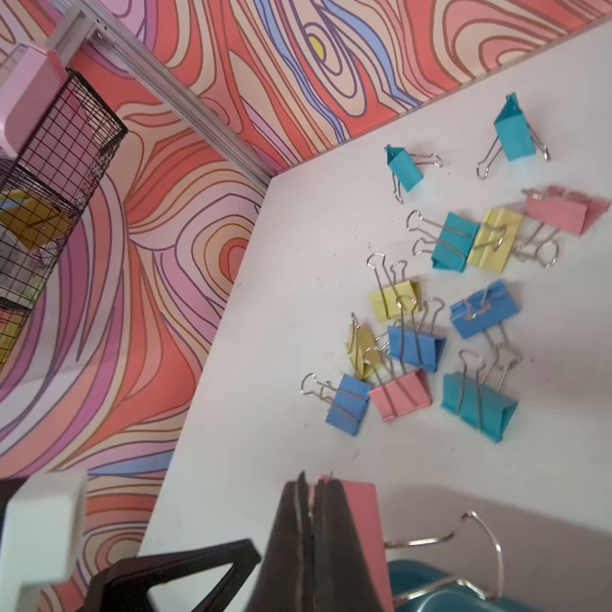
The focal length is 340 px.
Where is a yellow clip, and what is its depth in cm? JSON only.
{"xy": [501, 226], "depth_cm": 30.9}
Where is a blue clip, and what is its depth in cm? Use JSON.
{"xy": [487, 307], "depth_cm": 30.0}
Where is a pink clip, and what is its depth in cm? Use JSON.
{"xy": [569, 211], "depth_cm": 28.6}
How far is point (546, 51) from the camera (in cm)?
39.2
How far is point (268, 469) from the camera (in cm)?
41.8
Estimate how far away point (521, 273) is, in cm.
31.1
